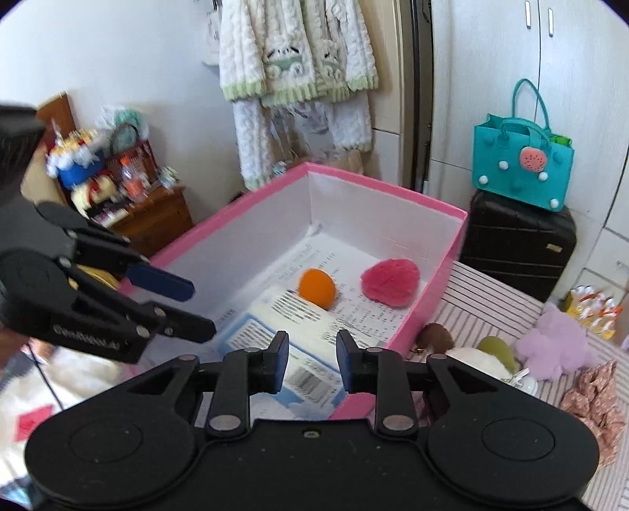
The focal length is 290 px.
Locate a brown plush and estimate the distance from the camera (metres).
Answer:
(436,336), 0.238 metres

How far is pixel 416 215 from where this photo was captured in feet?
0.954

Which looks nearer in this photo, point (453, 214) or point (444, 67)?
point (453, 214)

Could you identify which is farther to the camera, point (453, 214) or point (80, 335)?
point (453, 214)

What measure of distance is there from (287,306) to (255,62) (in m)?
0.776

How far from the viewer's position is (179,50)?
97.4 cm

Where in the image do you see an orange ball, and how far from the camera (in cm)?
[317,288], 29.6 cm

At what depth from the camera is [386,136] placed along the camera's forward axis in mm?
1136

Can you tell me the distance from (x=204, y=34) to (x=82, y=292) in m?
1.509

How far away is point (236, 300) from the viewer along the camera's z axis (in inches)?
13.31

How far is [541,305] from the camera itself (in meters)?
0.286

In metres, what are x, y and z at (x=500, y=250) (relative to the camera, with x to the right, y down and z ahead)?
(0.572, -0.066, 0.748)

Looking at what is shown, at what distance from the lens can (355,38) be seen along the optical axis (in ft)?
2.564

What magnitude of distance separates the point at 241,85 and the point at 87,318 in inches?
33.25

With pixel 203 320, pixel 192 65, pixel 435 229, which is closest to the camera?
pixel 203 320

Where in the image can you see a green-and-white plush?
(497, 352)

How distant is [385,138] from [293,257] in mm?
1002

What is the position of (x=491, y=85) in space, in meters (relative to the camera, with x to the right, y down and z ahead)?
(0.565, -0.586, 0.642)

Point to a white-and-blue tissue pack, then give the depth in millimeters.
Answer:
[299,338], 256 millimeters

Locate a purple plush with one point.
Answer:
(558, 346)

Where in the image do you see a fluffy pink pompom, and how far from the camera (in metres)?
[390,281], 0.301 metres

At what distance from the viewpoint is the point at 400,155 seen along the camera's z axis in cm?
115.7

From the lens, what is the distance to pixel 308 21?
702 millimetres
